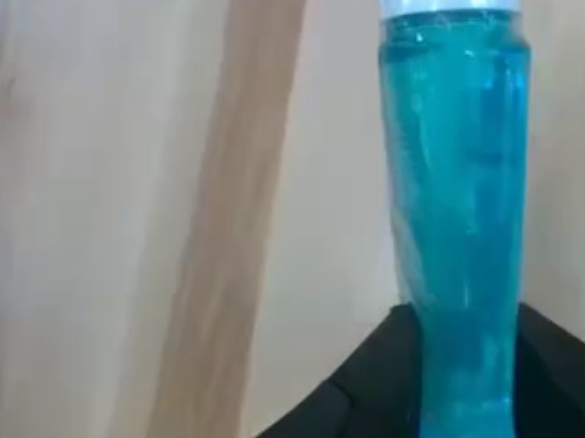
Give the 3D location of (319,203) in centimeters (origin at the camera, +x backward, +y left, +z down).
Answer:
(-16.9, -0.8, -0.4)

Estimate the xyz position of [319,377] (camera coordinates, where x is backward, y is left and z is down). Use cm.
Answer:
(-15.9, -0.8, 4.3)

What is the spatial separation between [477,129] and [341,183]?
0.089 metres

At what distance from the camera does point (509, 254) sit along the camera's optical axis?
8.2 cm

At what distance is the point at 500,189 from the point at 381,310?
8.0 cm

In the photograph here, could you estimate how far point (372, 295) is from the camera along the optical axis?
0.157 metres

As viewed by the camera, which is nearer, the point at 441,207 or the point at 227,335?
the point at 441,207

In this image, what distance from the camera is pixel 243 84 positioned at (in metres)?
0.189

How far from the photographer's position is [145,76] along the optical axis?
0.681 ft

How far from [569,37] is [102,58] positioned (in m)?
0.155

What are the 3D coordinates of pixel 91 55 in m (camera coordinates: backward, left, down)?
(-0.221, 0.068, -0.057)

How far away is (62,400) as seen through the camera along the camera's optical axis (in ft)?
0.646

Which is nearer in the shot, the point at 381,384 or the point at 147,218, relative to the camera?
the point at 381,384

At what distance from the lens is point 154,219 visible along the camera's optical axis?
19.4 centimetres

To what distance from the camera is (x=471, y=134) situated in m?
0.079

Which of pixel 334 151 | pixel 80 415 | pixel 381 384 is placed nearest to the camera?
pixel 381 384

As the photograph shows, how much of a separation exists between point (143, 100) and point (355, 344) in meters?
0.109

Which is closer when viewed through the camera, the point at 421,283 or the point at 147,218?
the point at 421,283

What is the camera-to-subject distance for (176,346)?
0.182m

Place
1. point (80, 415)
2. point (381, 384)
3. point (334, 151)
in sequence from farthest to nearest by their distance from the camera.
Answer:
point (80, 415), point (334, 151), point (381, 384)

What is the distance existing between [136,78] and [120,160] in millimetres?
28

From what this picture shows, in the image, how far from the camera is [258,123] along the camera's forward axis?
7.23 inches

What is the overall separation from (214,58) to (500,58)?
132 millimetres
